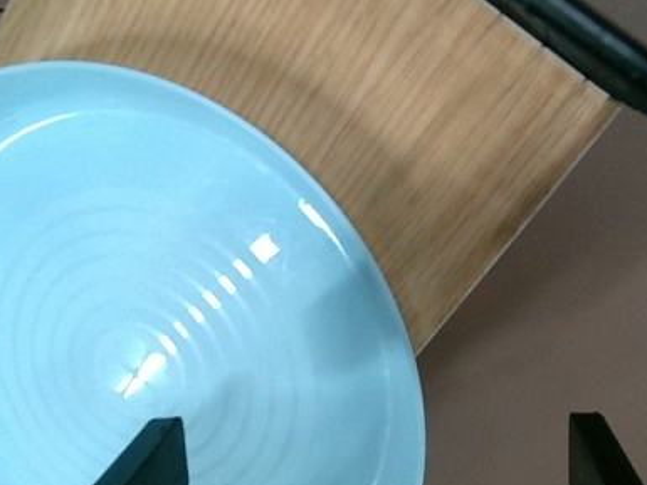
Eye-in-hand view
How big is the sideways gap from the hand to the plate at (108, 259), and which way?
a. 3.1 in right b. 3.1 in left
b
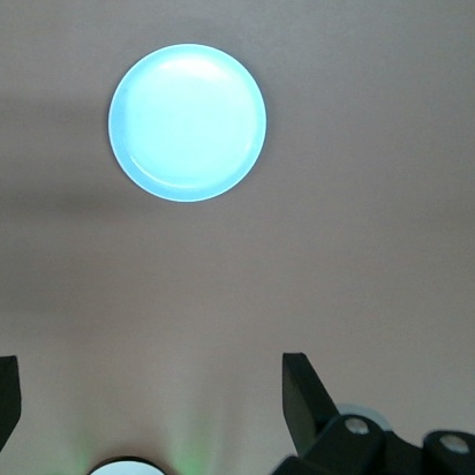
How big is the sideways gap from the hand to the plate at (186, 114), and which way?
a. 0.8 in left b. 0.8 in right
b
